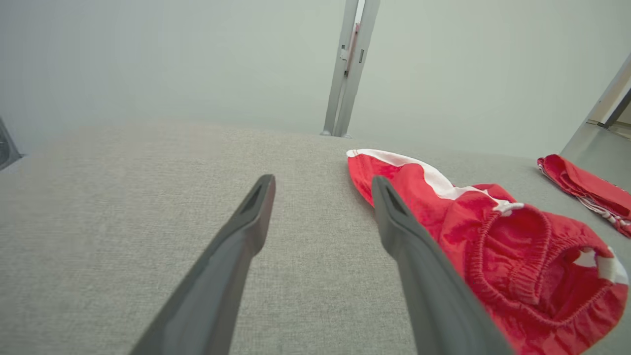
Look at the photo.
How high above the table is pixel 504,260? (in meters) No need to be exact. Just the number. 0.04
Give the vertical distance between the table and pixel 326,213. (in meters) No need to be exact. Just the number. 0.00
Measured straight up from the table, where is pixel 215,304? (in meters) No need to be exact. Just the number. 0.14
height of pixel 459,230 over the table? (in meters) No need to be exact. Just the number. 0.04
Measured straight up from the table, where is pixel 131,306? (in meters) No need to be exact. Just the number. 0.00
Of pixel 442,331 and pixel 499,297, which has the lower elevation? pixel 499,297
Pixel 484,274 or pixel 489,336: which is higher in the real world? pixel 489,336
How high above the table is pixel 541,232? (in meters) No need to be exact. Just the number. 0.07
